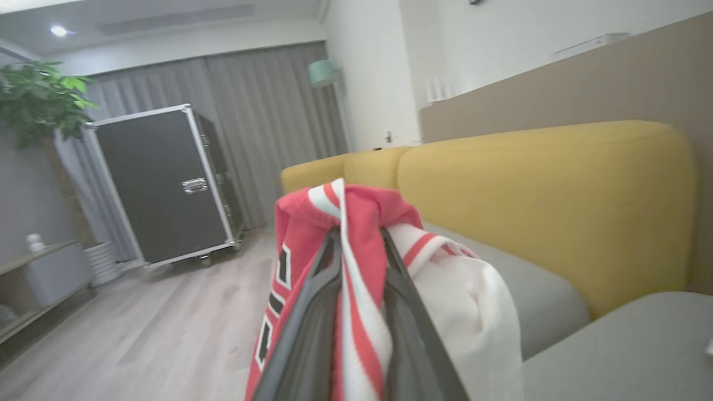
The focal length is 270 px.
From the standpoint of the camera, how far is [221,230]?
229.9 cm

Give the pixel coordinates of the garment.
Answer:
[301,222]

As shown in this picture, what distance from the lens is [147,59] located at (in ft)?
9.29

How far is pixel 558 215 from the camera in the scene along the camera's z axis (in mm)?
684

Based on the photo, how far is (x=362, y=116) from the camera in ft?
9.21

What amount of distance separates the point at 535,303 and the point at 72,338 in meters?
2.38

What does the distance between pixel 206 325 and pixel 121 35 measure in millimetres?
3212

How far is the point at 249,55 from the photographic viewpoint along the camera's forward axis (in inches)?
125.26

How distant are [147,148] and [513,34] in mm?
2497

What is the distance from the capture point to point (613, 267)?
0.60 metres

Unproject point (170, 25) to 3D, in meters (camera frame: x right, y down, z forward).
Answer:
(-1.968, -1.974, 2.766)

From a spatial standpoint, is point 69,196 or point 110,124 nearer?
point 110,124

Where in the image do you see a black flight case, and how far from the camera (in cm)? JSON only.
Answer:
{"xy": [167, 184], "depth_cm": 211.7}

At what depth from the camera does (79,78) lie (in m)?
2.31

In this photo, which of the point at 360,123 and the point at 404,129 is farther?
the point at 360,123

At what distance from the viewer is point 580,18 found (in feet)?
3.27

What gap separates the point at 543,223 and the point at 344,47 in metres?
2.77

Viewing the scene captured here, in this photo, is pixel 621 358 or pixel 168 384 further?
pixel 168 384

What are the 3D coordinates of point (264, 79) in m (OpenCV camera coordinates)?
(-1.112, -1.602, 3.257)
